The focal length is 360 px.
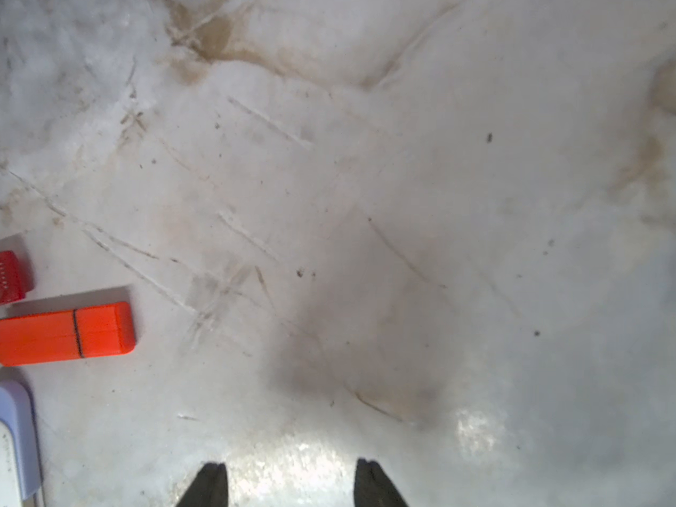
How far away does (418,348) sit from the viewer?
110 mm

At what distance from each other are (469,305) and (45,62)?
16.1 centimetres

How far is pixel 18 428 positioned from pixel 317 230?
5.18 inches

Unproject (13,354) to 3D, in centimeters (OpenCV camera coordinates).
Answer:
(-11.9, 3.4, 11.6)

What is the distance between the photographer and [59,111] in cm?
11.9

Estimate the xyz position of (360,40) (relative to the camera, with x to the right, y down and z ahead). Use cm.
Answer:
(0.5, -5.7, 10.9)

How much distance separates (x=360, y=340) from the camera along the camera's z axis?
0.366 feet

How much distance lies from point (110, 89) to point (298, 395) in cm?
11.5

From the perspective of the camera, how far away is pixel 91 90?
0.117 m

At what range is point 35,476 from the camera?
12.1 centimetres

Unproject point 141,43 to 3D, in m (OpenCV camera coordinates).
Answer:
(-0.065, -0.064, 0.115)

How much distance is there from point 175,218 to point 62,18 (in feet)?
0.250

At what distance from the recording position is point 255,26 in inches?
4.40

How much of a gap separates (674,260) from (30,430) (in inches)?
8.41

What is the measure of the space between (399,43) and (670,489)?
13.6cm

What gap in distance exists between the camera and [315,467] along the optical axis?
11.4 cm

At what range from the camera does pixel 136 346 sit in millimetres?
119

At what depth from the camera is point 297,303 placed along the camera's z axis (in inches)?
4.45
